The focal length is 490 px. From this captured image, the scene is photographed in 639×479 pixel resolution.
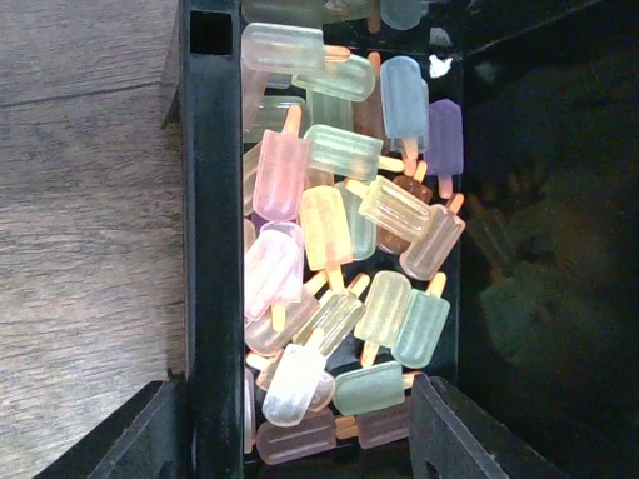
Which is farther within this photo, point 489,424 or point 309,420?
point 309,420

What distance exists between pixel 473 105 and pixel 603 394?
9.8cm

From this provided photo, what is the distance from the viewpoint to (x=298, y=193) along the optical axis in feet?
0.509

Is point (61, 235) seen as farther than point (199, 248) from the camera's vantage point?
Yes

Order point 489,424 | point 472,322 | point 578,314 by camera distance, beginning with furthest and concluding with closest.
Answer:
point 472,322, point 578,314, point 489,424

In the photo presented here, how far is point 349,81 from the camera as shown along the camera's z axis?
0.526ft

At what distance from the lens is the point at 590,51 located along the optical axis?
0.131 meters

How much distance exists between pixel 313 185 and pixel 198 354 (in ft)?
0.291

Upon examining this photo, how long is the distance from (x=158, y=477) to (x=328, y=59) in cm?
12.6

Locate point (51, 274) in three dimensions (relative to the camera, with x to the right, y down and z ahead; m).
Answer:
(-0.081, 0.011, 0.144)

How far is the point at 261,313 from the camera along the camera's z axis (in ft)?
0.512

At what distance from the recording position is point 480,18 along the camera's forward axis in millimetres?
143

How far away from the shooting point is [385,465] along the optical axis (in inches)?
6.70

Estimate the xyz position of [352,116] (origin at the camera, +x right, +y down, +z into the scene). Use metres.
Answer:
(0.011, -0.041, 0.164)

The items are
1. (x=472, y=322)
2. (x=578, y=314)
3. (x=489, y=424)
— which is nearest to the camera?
(x=489, y=424)

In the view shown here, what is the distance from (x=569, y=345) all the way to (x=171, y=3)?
0.157 meters

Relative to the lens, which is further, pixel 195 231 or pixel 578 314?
pixel 578 314

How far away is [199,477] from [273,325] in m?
0.078

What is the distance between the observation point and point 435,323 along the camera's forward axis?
18.4 cm

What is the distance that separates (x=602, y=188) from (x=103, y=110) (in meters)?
0.144

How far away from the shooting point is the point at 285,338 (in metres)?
0.161

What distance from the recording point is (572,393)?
14.4cm

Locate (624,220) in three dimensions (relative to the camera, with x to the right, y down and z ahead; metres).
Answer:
(0.078, -0.005, 0.127)
